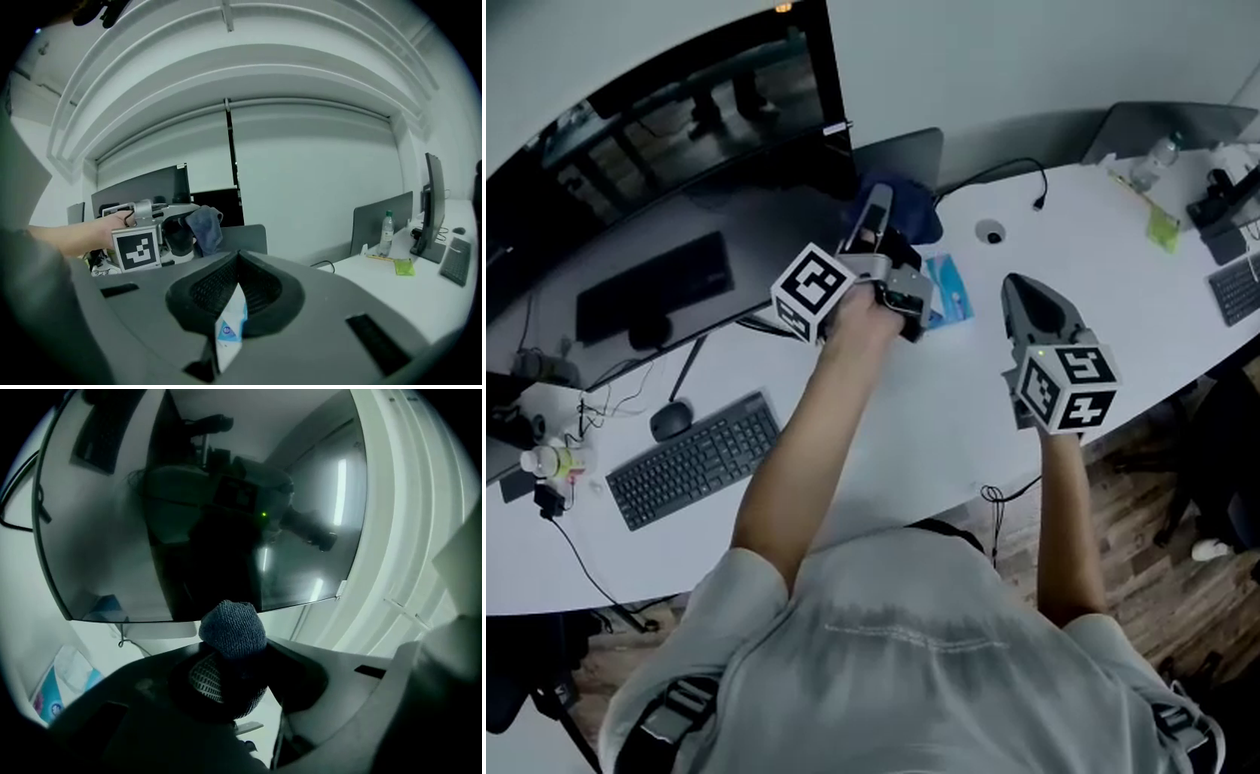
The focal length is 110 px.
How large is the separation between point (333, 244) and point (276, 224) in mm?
445

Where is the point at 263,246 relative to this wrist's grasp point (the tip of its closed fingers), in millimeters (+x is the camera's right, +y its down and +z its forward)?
(89, 136, 284)

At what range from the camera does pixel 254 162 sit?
663mm

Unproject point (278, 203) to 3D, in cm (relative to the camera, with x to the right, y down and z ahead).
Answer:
(22.5, 5.3, 65.0)

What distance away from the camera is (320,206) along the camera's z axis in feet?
2.05

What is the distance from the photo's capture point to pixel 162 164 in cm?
72.2

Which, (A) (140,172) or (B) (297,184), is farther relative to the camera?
(A) (140,172)

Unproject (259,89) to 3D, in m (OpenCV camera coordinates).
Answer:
(0.119, -0.673, 0.566)

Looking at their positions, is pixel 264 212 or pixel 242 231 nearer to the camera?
pixel 242 231

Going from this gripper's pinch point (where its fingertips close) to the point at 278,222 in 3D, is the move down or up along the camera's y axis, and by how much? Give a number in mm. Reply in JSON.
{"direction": "down", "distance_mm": 113}

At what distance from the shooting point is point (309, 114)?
62.6 centimetres

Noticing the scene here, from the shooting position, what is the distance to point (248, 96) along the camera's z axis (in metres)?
0.63

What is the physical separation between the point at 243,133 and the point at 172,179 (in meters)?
0.57

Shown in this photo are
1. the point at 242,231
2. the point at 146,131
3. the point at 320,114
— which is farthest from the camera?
the point at 146,131

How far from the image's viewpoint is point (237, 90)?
570mm

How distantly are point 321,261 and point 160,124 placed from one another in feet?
5.07

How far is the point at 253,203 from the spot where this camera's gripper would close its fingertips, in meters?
0.56

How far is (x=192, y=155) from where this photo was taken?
2.302 feet

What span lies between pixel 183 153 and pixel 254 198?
56.8 cm

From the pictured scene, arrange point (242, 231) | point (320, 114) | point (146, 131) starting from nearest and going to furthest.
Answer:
point (242, 231)
point (320, 114)
point (146, 131)

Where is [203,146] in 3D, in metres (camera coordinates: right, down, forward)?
(-0.244, -0.318, 0.695)

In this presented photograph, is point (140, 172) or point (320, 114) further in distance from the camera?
point (140, 172)

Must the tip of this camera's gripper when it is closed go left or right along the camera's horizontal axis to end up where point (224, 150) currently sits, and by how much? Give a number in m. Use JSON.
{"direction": "left", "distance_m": 0.098}

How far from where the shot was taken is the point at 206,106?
2.187ft

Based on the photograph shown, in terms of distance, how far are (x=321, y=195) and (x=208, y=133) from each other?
32.97 inches

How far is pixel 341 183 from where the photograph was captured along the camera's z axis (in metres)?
0.61

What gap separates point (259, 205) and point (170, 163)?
2.184ft
